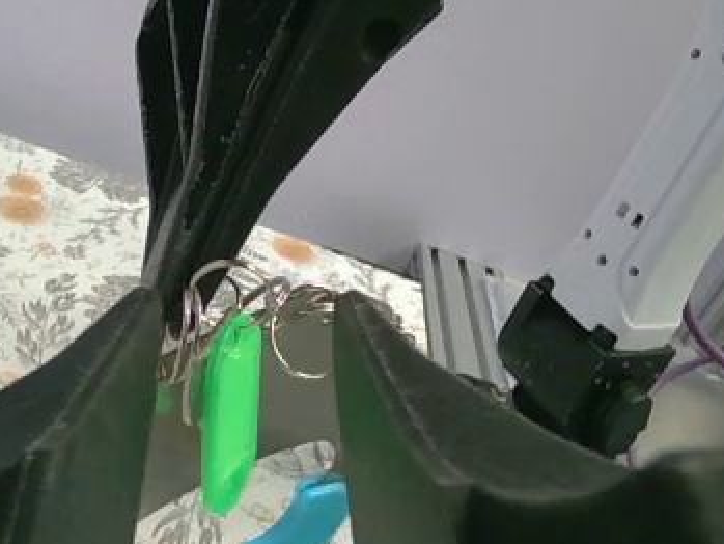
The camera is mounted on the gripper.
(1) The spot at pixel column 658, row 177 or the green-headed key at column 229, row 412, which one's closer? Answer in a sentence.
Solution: The green-headed key at column 229, row 412 is closest.
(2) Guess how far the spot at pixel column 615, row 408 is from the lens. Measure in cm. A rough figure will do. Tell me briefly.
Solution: Depth: 47 centimetres.
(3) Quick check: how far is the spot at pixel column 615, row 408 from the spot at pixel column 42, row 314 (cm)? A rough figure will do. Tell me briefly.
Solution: About 36 centimetres.
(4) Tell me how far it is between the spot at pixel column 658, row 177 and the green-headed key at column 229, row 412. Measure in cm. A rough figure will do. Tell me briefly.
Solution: Around 33 centimetres, point to point.
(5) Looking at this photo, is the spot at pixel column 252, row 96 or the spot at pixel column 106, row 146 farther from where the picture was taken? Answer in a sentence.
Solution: I think the spot at pixel column 106, row 146.
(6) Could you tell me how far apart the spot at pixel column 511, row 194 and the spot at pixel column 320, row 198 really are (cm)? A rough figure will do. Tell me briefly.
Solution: Around 19 centimetres, point to point.
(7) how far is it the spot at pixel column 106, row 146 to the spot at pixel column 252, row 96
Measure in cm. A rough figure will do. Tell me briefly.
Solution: Somewhere around 67 centimetres.
